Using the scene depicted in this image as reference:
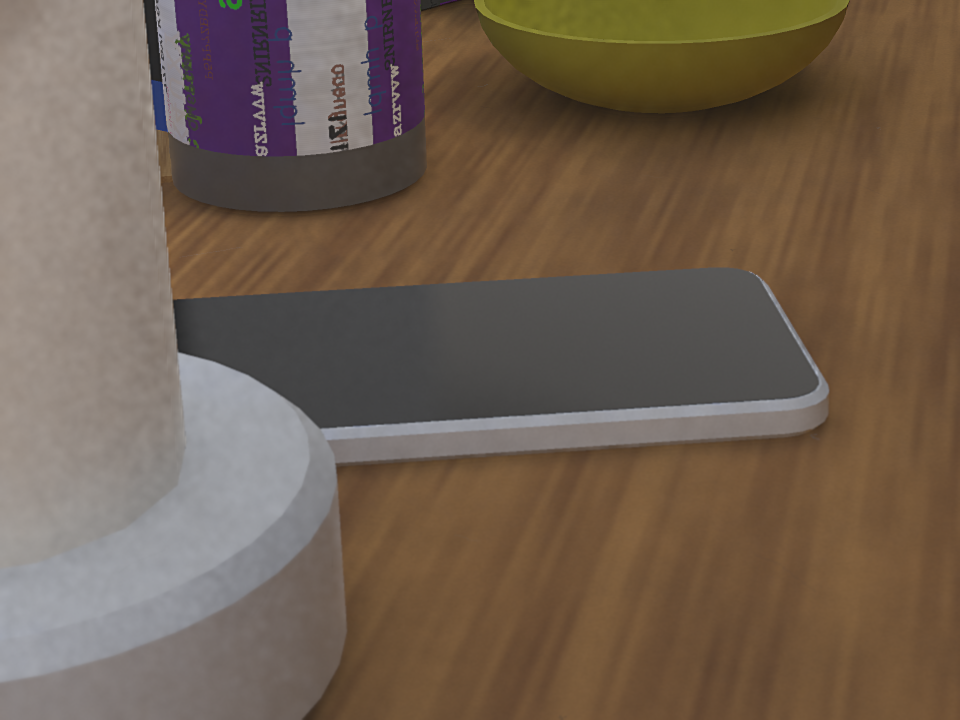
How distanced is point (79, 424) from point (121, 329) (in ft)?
0.048

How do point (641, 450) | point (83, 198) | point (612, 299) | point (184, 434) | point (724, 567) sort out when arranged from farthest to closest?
1. point (612, 299)
2. point (641, 450)
3. point (724, 567)
4. point (184, 434)
5. point (83, 198)

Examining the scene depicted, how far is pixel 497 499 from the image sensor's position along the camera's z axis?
37.2 cm

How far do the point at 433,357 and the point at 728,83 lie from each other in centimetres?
19.1

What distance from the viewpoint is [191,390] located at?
0.336 metres

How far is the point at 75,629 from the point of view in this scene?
0.267 m

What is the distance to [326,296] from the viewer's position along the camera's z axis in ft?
1.461

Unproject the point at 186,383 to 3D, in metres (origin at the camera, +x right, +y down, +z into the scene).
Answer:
(-0.050, 0.004, 0.338)

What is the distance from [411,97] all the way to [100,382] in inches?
10.18

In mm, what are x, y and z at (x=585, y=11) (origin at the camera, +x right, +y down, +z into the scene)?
(34, -113, 649)

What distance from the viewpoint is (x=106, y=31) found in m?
0.270

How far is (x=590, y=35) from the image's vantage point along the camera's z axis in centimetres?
64.5

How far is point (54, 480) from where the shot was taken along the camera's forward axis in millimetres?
281

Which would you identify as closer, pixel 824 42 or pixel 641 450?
pixel 641 450

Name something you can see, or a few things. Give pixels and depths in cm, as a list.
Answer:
- bowl [660, 63]: 55.7 cm

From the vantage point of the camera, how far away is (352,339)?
0.422 metres

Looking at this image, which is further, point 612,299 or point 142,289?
point 612,299

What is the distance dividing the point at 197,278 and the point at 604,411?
0.135 meters
